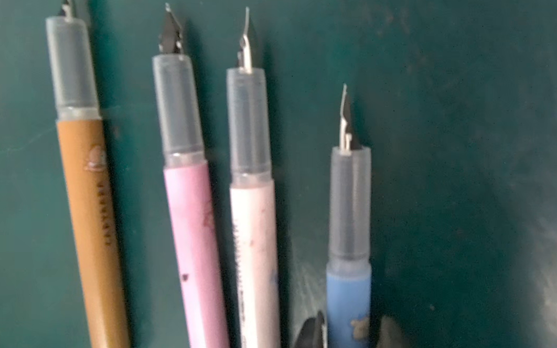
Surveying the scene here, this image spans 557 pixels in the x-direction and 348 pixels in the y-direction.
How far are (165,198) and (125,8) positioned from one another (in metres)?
0.060

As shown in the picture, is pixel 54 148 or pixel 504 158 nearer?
pixel 504 158

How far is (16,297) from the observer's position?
16.8 centimetres

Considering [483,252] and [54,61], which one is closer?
[483,252]

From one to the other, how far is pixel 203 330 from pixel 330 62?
0.274 feet

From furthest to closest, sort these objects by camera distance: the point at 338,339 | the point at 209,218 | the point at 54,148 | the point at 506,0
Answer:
the point at 54,148, the point at 209,218, the point at 338,339, the point at 506,0

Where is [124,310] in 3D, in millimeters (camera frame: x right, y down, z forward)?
(-50, 42, 139)

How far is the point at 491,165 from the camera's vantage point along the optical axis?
0.264 feet

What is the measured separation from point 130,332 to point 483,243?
0.123 metres

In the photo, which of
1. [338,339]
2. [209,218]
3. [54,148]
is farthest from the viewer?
[54,148]

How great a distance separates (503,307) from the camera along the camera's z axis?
0.277 feet

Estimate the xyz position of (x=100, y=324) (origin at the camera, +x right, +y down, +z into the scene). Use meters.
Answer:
(-0.055, 0.045, 0.136)

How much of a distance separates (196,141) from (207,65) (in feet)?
0.073

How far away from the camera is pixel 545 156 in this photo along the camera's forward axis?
75 millimetres

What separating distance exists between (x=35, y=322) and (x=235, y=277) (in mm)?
92

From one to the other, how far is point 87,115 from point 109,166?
0.018 metres

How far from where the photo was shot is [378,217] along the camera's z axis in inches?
3.78

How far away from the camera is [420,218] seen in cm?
9.1

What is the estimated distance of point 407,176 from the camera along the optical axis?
90mm

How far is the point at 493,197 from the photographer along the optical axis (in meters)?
0.081

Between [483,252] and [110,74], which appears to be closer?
[483,252]

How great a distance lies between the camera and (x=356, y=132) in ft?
0.311

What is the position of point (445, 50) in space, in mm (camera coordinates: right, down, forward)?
(42, -29, 81)
